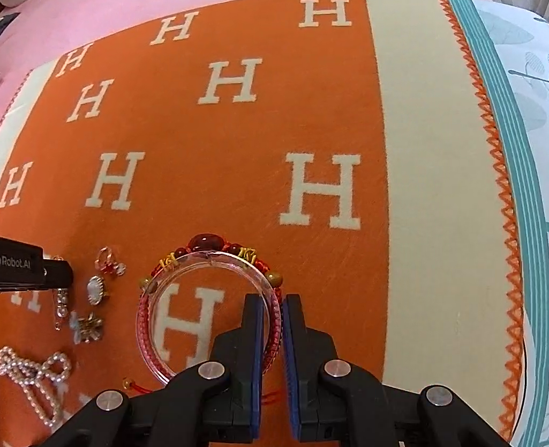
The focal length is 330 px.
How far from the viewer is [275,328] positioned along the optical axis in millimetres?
114

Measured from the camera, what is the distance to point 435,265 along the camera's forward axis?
15.8 centimetres

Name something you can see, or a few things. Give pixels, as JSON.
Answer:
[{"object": "clear bangle", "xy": [210, 313]}, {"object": "red beaded cord", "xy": [207, 244]}]

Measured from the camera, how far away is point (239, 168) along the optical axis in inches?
7.98

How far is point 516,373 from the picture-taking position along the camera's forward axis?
0.127 meters

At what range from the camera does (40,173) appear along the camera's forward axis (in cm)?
25.2

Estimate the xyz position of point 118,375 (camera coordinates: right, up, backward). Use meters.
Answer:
(-0.096, -0.094, -0.170)

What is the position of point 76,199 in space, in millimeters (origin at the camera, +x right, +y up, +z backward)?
(-156, 19, -226)

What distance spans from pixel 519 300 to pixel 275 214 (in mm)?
150

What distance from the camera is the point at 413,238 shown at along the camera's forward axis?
16.6 cm

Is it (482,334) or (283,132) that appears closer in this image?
(482,334)

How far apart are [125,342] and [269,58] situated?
22.6 cm

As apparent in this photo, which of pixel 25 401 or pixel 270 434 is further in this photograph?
pixel 25 401

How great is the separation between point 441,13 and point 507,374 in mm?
284

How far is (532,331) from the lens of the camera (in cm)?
13.2

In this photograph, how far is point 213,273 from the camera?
18.2 cm

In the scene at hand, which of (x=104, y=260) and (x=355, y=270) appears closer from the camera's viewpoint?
(x=355, y=270)

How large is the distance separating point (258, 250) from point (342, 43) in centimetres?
17.4
